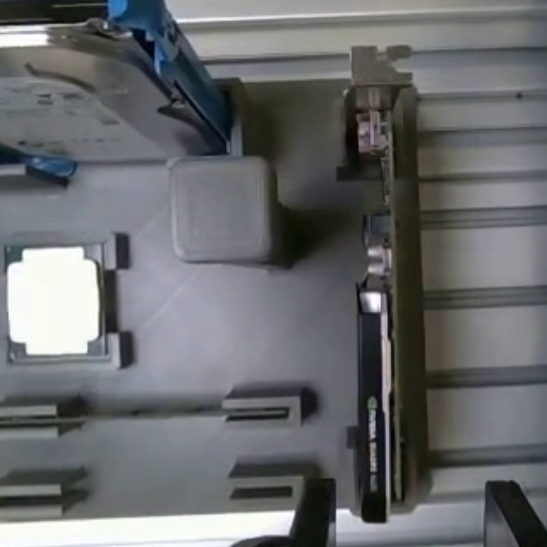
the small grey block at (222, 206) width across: 1.1 inches
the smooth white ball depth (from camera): no smooth white ball in view
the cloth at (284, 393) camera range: not found
